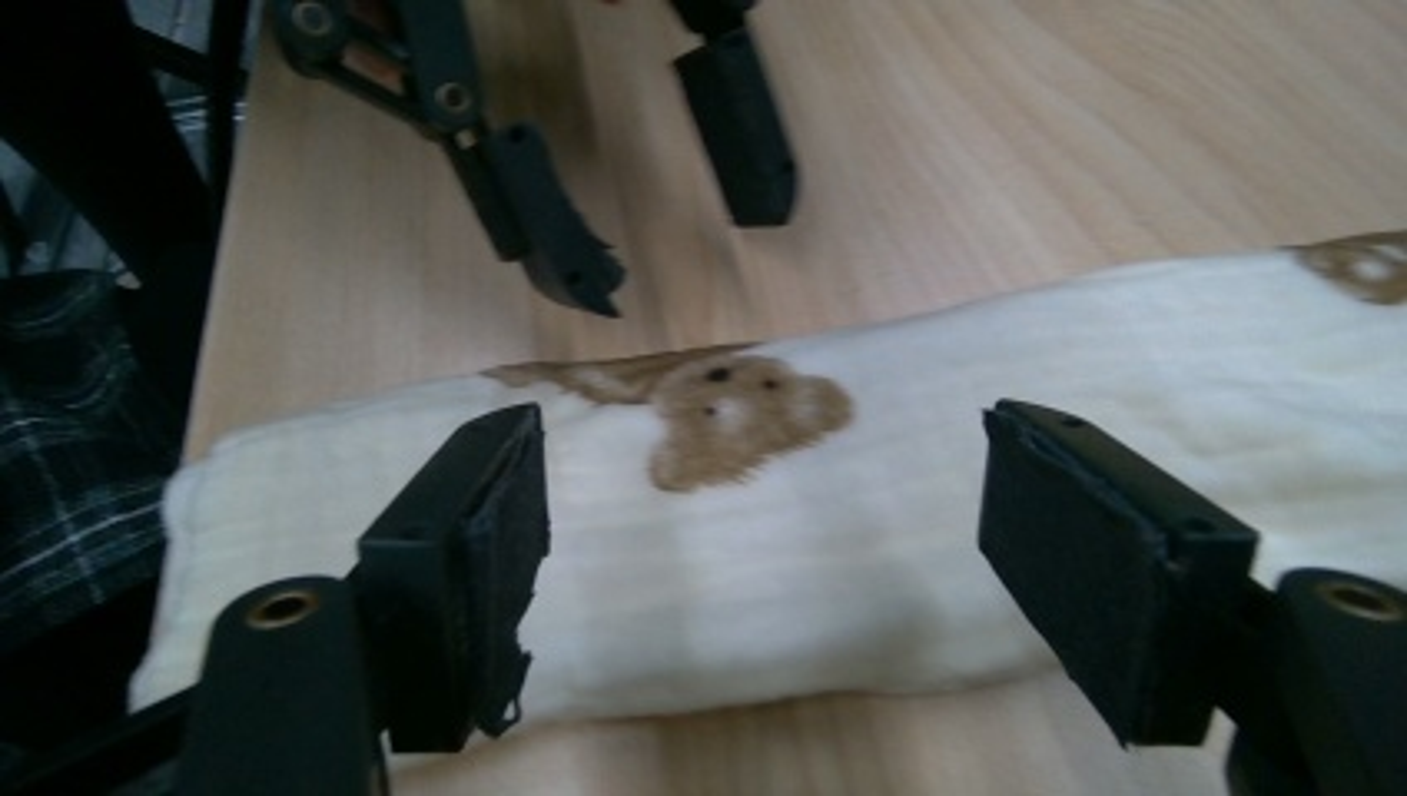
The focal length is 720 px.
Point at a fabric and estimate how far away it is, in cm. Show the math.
Pixel: (764, 572)
Opposite edges: (744, 349), (800, 693)
Apparent size = √((800 - 744)² + (693 - 349)²) = 349 px
Actual size ≈ 7.0 cm
Depth = focal length · actual size / apparent size = 720 · 7.0 / 349 = 14.4 cm
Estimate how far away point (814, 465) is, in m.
0.141
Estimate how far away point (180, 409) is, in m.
0.236
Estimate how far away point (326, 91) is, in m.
0.224
